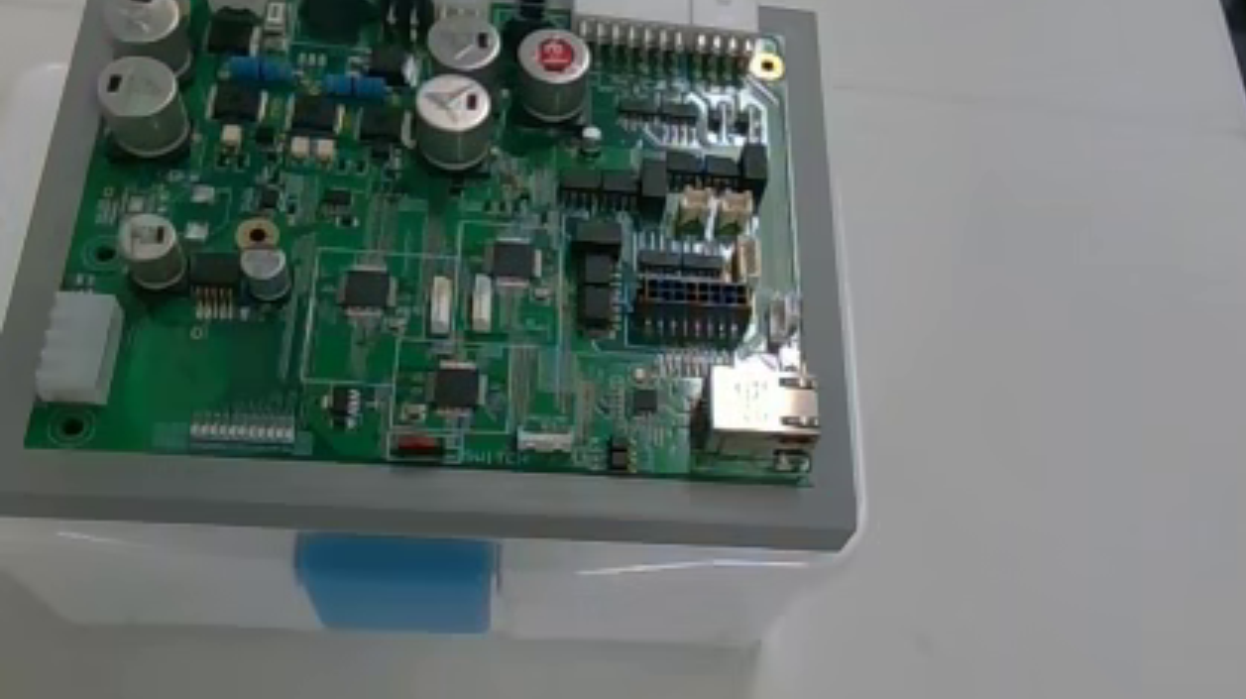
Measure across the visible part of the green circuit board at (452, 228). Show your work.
True size ≈ 16.8 cm
Opposite edges: (81, 209), (794, 247)
Size in the image = √((794 − 81)² + (247 − 209)²) = 714 px
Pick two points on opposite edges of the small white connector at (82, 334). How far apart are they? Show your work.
True size ≈ 2.5 cm
Opposite edges: (69, 402), (91, 294)
Size in the image = √((91 − 69)² + (402 − 294)²) = 110 px
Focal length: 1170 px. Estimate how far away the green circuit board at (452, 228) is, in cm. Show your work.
Depth = focal length × true size / size in the image = 1170 × 16.8 / 714 = 27.5 cm
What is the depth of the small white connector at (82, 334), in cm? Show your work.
Depth = focal length × true size / size in the image = 1170 × 2.5 / 110 = 26.6 cm
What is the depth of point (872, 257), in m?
0.476
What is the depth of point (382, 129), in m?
0.287
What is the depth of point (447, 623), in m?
0.324
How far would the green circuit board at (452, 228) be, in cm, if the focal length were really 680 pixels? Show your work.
Depth = focal length × true size / size in the image = 680 × 16.8 / 714 = 16.0 cm
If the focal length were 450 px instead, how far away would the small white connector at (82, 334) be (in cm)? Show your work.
Depth = focal length × true size / size in the image = 450 × 2.5 / 110 = 10.2 cm
